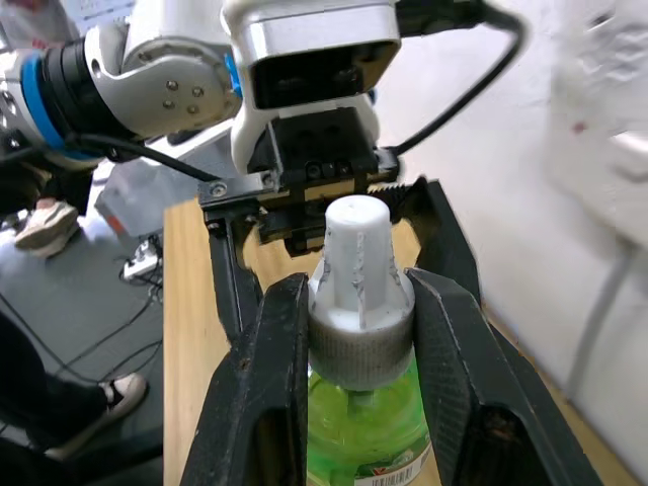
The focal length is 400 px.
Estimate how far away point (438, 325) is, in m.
0.076
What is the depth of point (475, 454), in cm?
6.3
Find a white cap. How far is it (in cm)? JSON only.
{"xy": [360, 304], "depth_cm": 8.5}
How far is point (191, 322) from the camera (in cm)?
41.4
